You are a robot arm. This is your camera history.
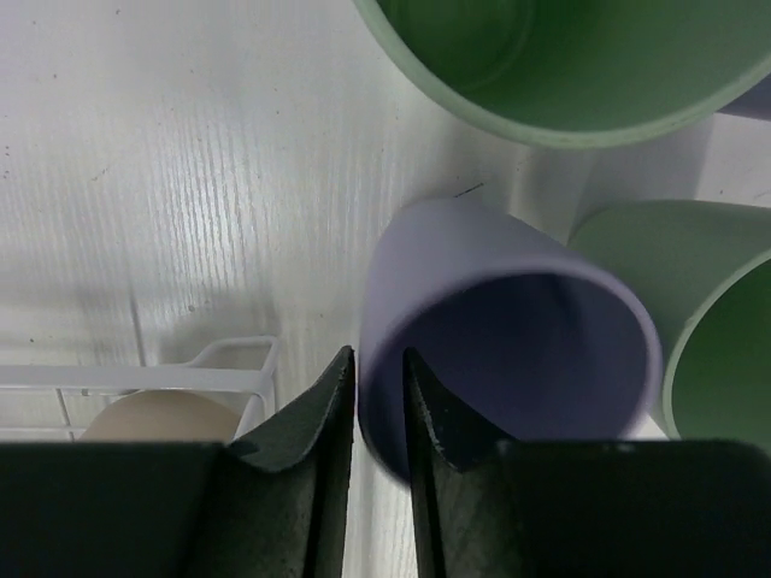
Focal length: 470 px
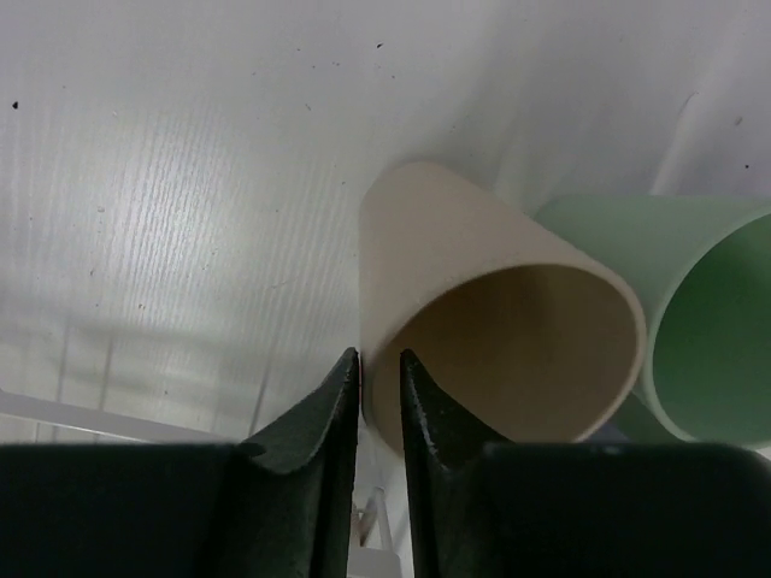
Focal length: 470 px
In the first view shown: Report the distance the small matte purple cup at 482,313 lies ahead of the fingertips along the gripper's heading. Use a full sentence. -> The approach-axis offset between the TCP and the small matte purple cup at 482,313 is 1.7 inches.
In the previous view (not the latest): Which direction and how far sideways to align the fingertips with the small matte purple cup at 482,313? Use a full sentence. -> The lateral move that lines the hand up with the small matte purple cup at 482,313 is 1.8 inches right.
